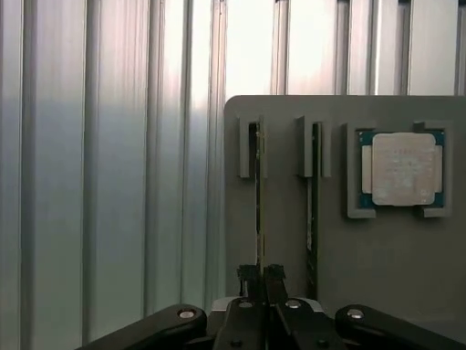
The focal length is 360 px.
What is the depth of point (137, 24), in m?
0.229
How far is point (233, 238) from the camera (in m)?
0.224
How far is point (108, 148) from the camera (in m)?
0.230
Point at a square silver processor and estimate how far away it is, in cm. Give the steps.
Pixel: (406, 160)
Edge pixels: (403, 132), (403, 206)
Span in the image = 206 - 132 = 74 px
True span ≈ 4.4 cm
Distance = focal length * true span / span in the image = 360 * 4.4 / 74 = 21.4 cm
